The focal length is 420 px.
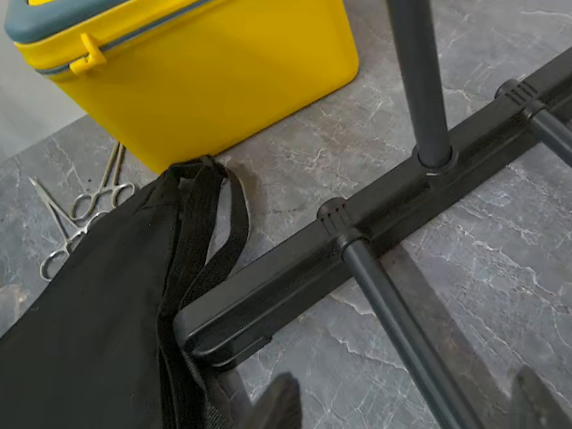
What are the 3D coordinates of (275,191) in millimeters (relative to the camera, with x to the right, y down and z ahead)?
(-5, -20, 367)

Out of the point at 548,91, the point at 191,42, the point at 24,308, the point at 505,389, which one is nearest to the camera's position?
the point at 505,389

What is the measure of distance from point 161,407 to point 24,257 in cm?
22.3

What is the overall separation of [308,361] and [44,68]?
0.24 meters

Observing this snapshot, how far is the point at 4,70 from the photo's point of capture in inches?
20.94

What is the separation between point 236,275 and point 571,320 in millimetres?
208

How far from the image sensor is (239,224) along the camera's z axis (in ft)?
1.17

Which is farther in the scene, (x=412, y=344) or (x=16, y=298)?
(x=16, y=298)

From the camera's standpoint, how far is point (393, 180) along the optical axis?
28.0 centimetres

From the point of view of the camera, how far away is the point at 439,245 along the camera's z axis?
0.29m

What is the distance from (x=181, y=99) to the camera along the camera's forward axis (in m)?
0.36

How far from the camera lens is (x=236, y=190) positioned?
374 mm

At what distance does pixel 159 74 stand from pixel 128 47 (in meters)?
0.03

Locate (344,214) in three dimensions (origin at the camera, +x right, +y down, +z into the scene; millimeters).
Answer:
(40, -1, 282)

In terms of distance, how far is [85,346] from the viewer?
0.34m

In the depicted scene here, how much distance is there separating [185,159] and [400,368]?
0.25 m

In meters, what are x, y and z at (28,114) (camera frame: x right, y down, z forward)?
(-0.284, -0.113, 0.571)

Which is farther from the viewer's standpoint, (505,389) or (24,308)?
(24,308)

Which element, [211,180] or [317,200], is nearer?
[317,200]

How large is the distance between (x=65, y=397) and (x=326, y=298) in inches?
6.61

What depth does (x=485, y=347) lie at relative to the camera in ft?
0.81

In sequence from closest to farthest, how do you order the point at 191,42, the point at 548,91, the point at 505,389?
the point at 505,389 → the point at 548,91 → the point at 191,42

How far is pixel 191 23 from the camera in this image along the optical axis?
31.3 cm
